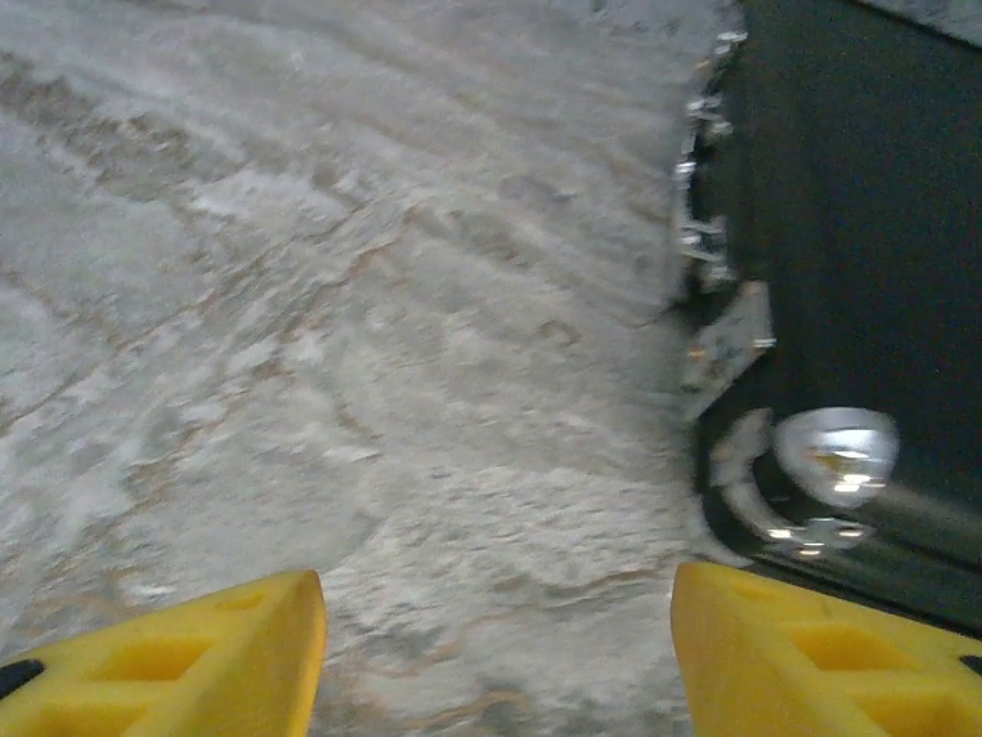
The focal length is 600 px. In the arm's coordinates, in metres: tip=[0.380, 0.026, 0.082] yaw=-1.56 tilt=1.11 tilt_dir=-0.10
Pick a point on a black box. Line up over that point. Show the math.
Black box: at (860, 231)
Going straight down, the gripper lands at: (440, 679)
Error right in the picture ≈ 0.103 m
Error up in the picture ≈ 0.102 m
Picture right, in the arm's axes = (cos(yaw), sin(yaw)) = (cos(-1.56), sin(-1.56)) = (0.011, -1.000)
Picture up, in the arm's axes = (-sin(yaw), cos(yaw)) = (1.000, 0.011)
Move = error right · picture right + error up · picture up = 0.103 · (0.011, -1.000) + 0.102 · (1.000, 0.011) = (0.103, -0.102) m
Goal = tip + move = (0.380, 0.026) + (0.103, -0.102) = (0.483, -0.076) m
Distance to move = √(0.103² + (-0.102)²) = 0.145 m
Already lined up (within 0.02 m)? 0.145 ≥ 0.02, so no
